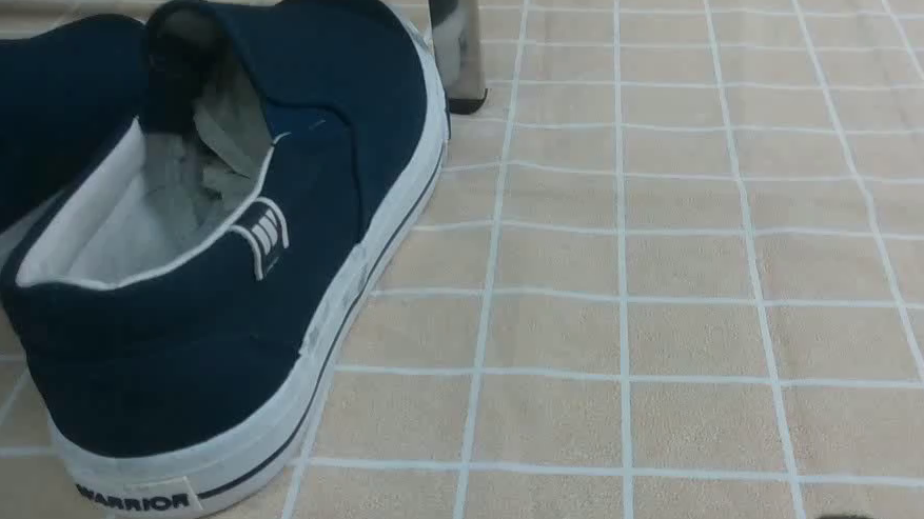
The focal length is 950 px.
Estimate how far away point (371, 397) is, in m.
0.30
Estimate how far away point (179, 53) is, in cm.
30.9
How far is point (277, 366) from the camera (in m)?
0.26
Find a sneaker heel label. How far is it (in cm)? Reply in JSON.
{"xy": [161, 495], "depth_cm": 25.4}
